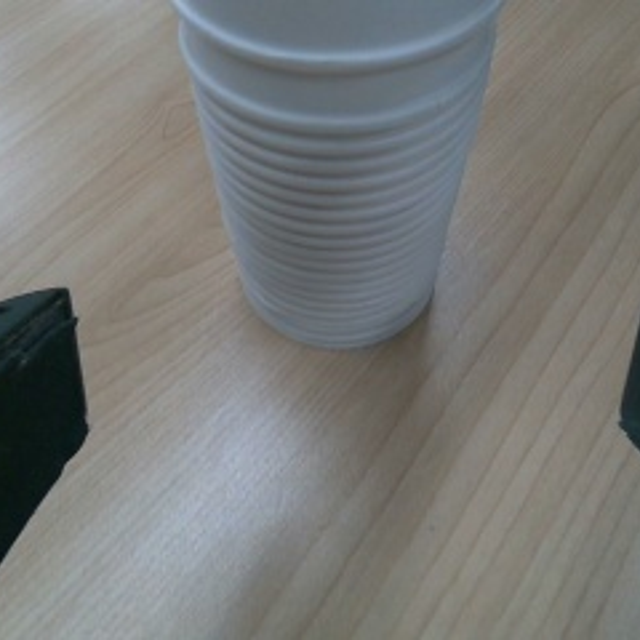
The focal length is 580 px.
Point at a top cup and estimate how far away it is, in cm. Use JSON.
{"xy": [300, 33], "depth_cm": 10.2}
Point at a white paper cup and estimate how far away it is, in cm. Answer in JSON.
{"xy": [340, 84], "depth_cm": 10.8}
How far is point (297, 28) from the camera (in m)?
0.10
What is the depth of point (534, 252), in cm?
21.7
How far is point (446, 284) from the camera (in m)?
0.21
